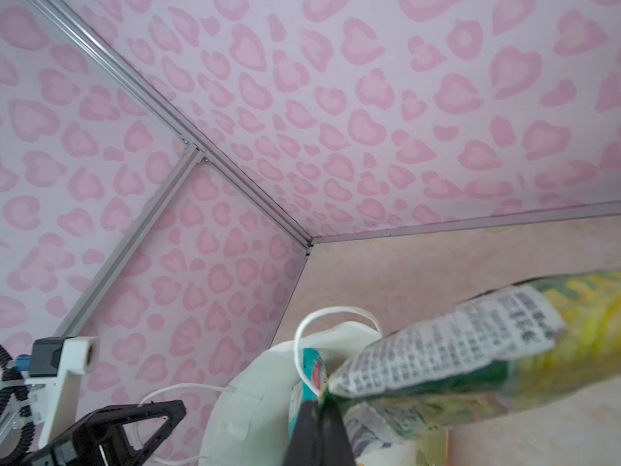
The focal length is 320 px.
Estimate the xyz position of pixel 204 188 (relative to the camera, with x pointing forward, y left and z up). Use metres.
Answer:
(0.801, 0.266, 0.104)

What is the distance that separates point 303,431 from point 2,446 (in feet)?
1.13

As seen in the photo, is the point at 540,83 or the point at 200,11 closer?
the point at 540,83

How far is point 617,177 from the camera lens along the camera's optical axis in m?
0.43

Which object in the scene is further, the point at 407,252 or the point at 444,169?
the point at 407,252

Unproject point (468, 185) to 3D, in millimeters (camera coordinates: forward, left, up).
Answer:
(557, -281, 79)

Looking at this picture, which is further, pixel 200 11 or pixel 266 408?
pixel 200 11

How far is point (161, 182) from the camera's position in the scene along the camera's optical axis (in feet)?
2.41

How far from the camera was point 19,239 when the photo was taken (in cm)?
57.3

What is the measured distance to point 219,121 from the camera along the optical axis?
0.72 meters

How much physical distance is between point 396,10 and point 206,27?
322mm

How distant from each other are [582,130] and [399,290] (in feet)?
1.19

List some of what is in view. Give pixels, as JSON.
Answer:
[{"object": "green-yellow packet", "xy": [478, 361]}]

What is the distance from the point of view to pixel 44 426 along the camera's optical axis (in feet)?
0.90

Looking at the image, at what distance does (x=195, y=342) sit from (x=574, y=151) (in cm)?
80.4

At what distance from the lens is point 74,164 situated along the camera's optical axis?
0.63 meters

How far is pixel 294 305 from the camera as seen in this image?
2.691ft

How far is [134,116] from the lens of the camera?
2.312 ft
